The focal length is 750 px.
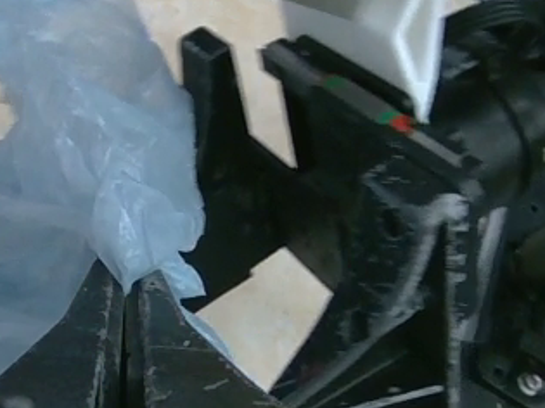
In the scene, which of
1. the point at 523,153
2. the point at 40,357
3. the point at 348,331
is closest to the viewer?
the point at 40,357

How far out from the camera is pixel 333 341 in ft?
0.682

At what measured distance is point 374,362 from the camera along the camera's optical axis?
0.739 feet

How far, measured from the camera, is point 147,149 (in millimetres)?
157

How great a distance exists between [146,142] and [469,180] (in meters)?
0.078

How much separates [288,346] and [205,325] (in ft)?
0.183

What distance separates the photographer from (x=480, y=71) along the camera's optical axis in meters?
0.243

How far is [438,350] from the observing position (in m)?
0.220

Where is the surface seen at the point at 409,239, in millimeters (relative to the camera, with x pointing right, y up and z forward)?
(31, -8, 184)

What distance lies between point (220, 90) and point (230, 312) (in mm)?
224

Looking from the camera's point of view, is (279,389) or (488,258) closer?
(279,389)

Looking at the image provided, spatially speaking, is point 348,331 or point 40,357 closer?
point 40,357

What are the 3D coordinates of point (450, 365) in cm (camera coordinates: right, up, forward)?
(4.8, -4.5, 22.2)

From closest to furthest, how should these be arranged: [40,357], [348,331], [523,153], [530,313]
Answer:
[40,357]
[348,331]
[523,153]
[530,313]

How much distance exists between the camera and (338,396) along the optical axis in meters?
0.225

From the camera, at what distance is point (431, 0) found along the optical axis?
7.67 inches

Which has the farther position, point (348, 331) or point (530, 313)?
point (530, 313)

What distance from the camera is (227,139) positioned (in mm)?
258

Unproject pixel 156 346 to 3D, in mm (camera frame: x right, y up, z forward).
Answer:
(-16, -20, 102)

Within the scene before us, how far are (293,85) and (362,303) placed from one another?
73mm

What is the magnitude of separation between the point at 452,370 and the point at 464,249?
0.158 feet

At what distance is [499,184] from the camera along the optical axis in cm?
24.3

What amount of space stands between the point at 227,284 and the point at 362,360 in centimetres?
8.5
